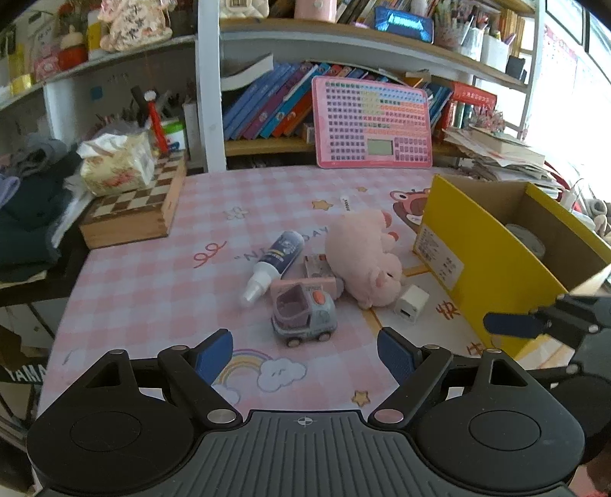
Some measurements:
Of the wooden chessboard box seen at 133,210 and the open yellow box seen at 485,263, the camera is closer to the open yellow box.
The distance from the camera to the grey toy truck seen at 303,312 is 243 mm.
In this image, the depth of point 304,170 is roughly 582 mm.
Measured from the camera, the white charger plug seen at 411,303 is 274 mm away.
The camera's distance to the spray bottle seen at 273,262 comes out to 303 mm.
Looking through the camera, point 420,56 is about 582 mm away.
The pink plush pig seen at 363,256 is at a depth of 281 mm.
